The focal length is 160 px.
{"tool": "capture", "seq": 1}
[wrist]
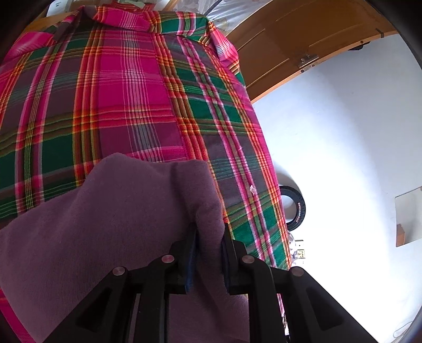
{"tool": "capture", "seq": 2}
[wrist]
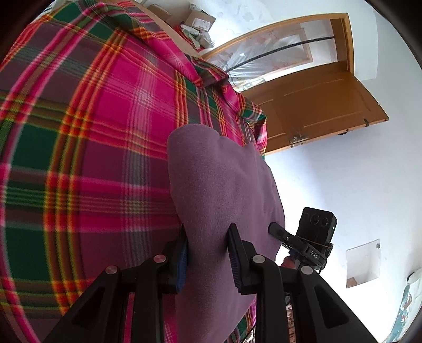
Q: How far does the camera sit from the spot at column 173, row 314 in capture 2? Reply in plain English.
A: That's 113 mm.
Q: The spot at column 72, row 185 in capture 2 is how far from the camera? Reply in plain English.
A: Looks like 78 mm.
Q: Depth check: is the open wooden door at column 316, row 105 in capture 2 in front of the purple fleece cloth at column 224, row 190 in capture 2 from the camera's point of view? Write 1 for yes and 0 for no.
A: 0
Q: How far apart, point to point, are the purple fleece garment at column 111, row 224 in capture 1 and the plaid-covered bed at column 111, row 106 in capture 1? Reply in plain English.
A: 132 mm
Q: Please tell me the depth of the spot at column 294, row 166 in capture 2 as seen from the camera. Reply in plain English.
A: About 1312 mm.
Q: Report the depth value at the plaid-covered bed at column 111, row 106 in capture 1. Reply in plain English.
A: Depth: 143 mm.
